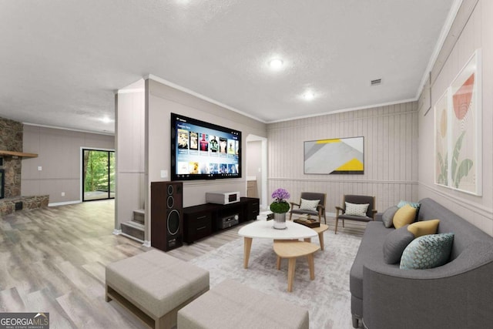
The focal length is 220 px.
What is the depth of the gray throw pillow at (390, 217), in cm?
317.8
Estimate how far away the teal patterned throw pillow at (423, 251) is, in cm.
151.1
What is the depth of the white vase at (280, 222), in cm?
304.5
